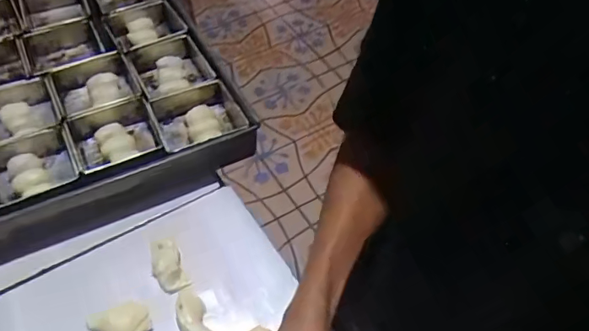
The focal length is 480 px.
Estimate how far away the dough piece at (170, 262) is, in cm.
53.5
